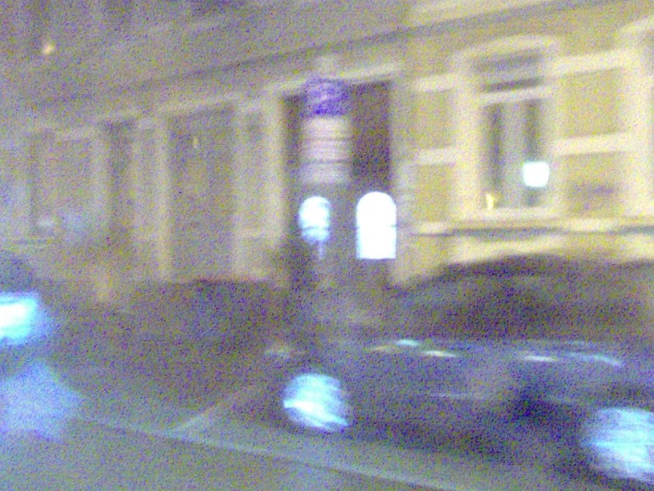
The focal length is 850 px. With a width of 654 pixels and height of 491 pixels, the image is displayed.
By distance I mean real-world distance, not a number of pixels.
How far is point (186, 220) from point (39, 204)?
421 cm

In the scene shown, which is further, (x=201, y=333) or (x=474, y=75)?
(x=201, y=333)

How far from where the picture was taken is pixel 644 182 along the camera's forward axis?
31.2 feet

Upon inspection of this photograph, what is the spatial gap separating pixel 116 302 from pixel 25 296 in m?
4.70

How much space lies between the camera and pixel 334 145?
1150cm

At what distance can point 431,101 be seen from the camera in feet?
37.2

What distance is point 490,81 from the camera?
11.0 m

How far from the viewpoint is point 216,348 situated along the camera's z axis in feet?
43.1

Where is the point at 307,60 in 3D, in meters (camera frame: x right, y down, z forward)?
(-0.28, -2.71, 12.77)

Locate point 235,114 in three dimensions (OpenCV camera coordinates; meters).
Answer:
(-1.49, -2.11, 13.97)

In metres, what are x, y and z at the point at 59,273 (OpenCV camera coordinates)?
(-5.22, 0.52, 17.07)

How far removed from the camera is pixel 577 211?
32.8 ft

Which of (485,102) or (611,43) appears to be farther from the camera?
(485,102)

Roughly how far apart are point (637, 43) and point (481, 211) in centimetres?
288

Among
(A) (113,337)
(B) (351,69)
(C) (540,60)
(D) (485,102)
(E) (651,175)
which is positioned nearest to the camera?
(E) (651,175)

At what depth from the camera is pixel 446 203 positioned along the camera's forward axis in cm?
1119

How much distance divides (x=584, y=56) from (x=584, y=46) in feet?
0.39

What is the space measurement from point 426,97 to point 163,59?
18.8ft

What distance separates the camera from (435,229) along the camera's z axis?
11.3 metres

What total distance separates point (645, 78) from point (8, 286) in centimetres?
851

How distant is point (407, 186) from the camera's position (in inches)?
452

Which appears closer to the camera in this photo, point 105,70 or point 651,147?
point 651,147

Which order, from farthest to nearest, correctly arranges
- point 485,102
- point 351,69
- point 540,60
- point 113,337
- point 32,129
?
point 32,129
point 113,337
point 351,69
point 485,102
point 540,60
